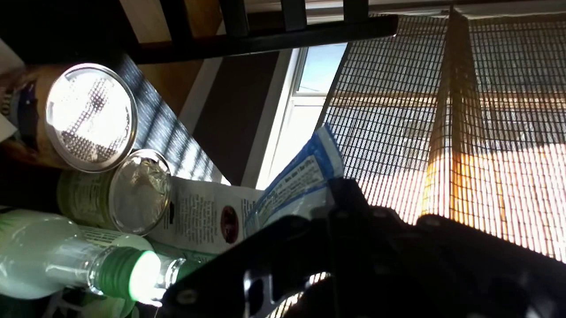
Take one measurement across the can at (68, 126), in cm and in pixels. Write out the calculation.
Physical span ~ 7.2 cm
Endpoints: (66, 66), (71, 167)
Apparent span = sqrt((71 - 66)**2 + (167 - 66)**2) = 101 px
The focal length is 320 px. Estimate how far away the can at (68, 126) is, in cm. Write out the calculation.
Distance from the camera = focal length * physical span / apparent span = 320 * 7.2 / 101 = 22.8 cm
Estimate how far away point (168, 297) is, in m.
0.083
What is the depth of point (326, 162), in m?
0.167
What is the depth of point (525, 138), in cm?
128.0
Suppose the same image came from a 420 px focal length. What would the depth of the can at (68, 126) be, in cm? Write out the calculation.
Distance from the camera = focal length * physical span / apparent span = 420 * 7.2 / 101 = 29.9 cm
